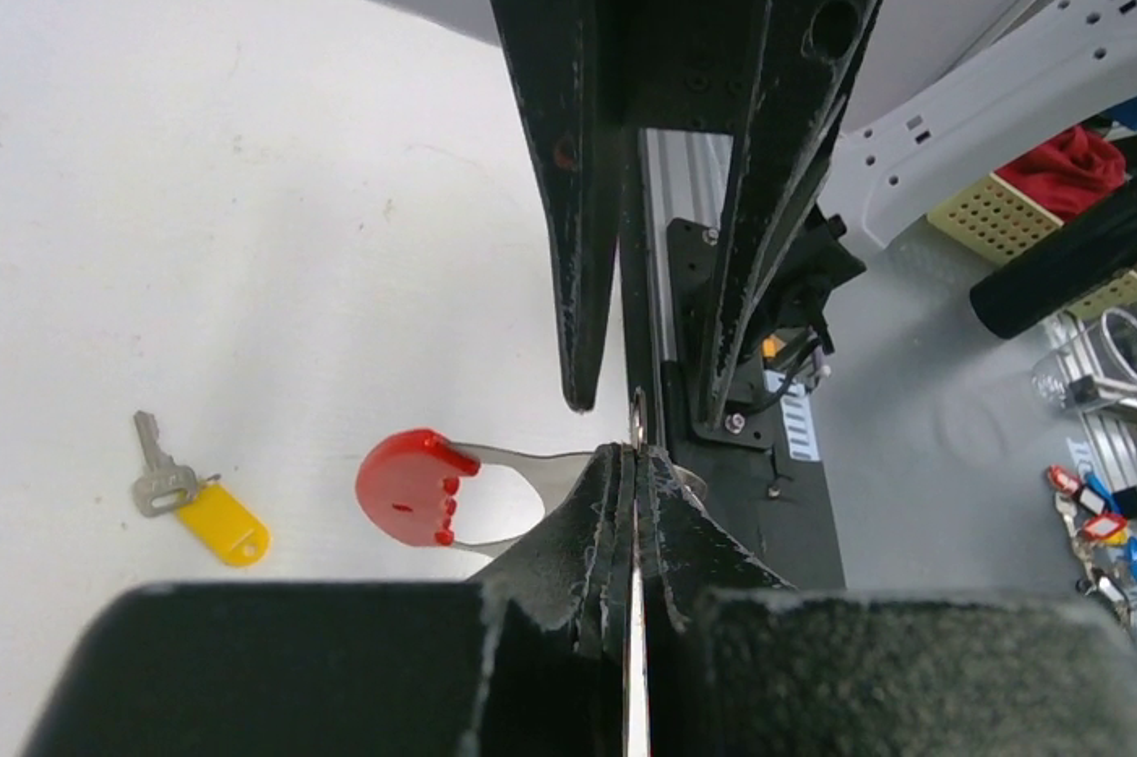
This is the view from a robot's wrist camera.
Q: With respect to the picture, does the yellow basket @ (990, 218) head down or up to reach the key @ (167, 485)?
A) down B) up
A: A
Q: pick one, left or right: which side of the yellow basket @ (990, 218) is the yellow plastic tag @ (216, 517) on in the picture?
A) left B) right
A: A
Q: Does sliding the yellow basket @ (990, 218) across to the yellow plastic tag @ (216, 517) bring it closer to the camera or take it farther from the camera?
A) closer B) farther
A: A
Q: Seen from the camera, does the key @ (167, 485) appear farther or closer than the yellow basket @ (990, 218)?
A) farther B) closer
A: B
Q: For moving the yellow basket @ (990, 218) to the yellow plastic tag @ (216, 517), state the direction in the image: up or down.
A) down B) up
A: A
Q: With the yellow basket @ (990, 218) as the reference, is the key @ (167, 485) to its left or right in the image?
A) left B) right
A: A
